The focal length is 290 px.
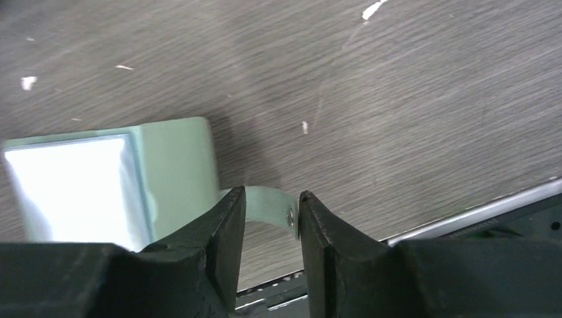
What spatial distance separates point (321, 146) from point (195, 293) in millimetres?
145

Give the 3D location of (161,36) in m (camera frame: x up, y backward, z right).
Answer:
(0.081, -0.181, -0.074)

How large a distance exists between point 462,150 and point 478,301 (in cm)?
19.3

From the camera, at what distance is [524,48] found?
18.1 centimetres

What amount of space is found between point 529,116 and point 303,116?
0.149 m

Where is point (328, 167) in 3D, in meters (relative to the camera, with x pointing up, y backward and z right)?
(-0.004, -0.195, 0.034)

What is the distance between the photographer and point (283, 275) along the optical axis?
0.685 feet

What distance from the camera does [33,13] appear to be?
0.179 metres

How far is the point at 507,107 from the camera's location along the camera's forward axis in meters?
0.187

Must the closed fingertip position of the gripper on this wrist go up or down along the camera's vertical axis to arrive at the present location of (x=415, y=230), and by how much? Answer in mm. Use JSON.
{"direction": "down", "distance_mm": 31}

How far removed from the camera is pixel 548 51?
0.594ft

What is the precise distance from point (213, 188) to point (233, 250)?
0.292 feet

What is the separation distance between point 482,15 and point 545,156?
0.104 meters

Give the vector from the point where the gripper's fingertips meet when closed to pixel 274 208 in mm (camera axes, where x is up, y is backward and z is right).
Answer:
(-9, -17, 1)

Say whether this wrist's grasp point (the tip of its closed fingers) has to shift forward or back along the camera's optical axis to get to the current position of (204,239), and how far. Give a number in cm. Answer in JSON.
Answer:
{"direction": "back", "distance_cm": 6.7}

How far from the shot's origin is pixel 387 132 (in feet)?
0.625

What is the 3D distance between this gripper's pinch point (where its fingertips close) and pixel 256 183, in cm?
4.9

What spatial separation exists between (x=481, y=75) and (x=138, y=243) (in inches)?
10.08

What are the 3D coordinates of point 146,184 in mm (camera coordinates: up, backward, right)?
(-15, -193, -88)

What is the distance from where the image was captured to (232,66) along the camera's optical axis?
7.25 inches

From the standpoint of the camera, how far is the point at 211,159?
0.193 meters

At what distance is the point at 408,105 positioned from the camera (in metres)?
0.187
